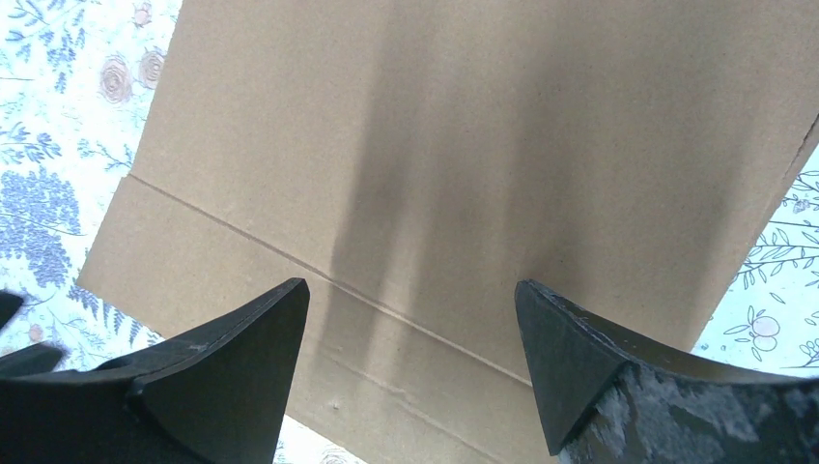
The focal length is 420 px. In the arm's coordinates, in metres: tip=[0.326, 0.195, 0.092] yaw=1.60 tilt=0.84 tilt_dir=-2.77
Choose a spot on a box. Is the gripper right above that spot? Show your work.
Box: pixel (419, 152)
Spot straight below the gripper: (427, 278)
Gap right in the picture ≈ -0.005 m
Gap up in the picture ≈ 0.050 m
Picture right, in the arm's axes = (cos(yaw), sin(yaw)) = (cos(1.60), sin(1.60)) = (-0.029, 1.000)
Picture up, in the arm's axes = (-sin(yaw), cos(yaw)) = (-1.000, -0.029)
Move = gap right * picture right + gap up * picture up = -0.005 * (-0.029, 1.000) + 0.050 * (-1.000, -0.029) = (-0.050, -0.006) m
Goal = tip + move = (0.326, 0.195) + (-0.050, -0.006) = (0.276, 0.189) m
Length of the move = sqrt((-0.050)^2 + (-0.006)^2) = 0.050 m
Lined up (within 0.02 m)? 0.050 >= 0.02, so no
